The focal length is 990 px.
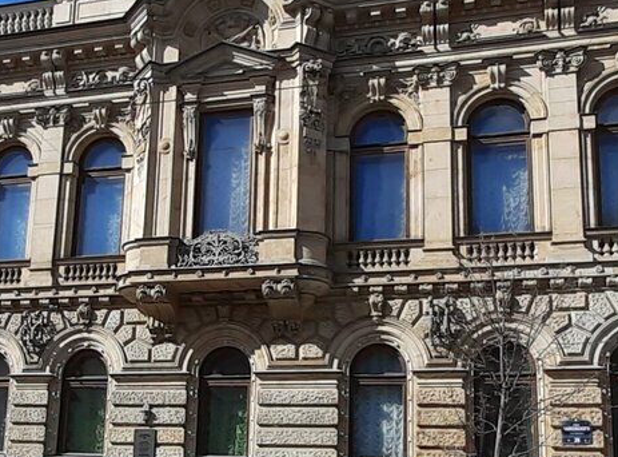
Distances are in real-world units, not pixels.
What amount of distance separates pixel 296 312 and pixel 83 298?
17.3ft

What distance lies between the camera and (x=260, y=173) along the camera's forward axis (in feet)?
71.2

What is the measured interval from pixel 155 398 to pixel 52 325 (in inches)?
127

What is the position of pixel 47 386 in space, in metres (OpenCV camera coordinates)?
(-5.88, 3.55, 22.29)

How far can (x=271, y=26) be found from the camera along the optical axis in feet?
73.6

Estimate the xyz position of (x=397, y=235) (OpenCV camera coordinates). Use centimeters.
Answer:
(189, 15, 2123)

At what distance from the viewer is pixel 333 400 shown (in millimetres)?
20102

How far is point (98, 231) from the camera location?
23.6m

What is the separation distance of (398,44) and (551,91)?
3569 millimetres

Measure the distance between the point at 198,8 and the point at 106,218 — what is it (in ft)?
17.8

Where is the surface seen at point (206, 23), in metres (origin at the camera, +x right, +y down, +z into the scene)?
(-2.40, -4.79, 23.03)

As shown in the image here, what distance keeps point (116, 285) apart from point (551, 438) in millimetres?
9891

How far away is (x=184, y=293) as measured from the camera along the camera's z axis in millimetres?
21334

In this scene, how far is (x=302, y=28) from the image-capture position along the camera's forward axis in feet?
71.6

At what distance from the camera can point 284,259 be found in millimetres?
20312

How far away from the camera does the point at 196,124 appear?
2246 centimetres

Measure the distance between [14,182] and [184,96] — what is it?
5.33 meters

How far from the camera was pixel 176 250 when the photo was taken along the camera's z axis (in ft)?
70.2
